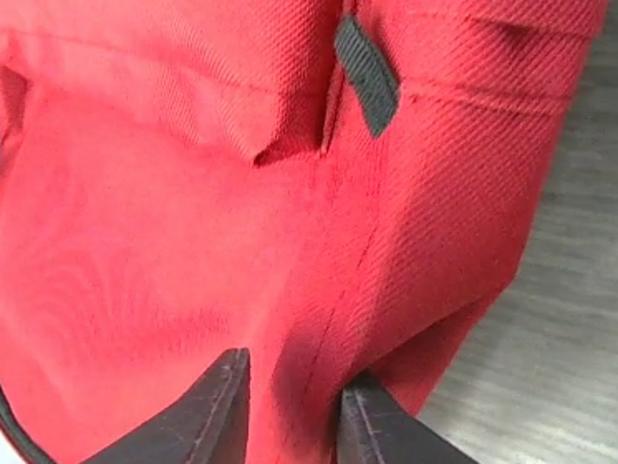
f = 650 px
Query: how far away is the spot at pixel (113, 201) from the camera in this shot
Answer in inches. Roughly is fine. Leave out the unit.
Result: 10
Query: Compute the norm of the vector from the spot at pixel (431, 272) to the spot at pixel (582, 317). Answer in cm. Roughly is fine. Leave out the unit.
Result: 7
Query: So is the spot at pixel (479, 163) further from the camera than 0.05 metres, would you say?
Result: yep
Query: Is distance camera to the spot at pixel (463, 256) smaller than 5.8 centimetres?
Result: nope
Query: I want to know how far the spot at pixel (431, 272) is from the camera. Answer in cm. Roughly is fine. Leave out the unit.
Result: 12
